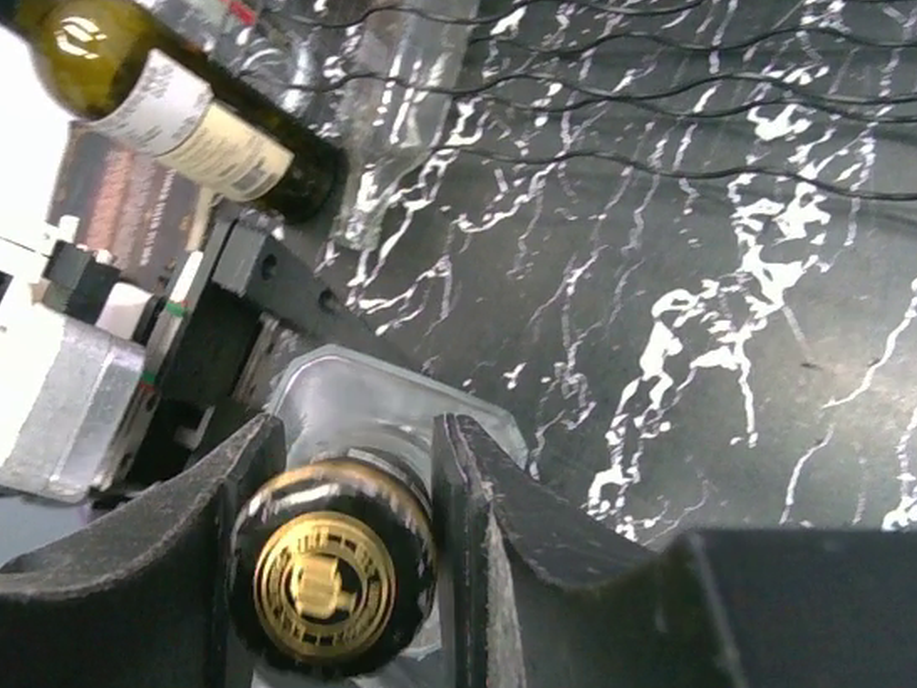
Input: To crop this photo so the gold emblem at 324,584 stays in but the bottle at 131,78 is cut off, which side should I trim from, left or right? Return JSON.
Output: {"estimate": "left"}
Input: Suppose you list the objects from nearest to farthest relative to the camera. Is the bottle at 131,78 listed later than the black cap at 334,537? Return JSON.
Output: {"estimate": "yes"}
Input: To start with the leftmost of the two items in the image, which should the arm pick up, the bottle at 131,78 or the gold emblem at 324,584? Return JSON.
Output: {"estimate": "the bottle"}
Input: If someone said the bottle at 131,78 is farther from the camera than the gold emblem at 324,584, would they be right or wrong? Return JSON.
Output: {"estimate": "right"}
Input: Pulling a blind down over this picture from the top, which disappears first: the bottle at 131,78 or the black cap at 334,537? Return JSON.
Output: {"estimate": "the bottle"}
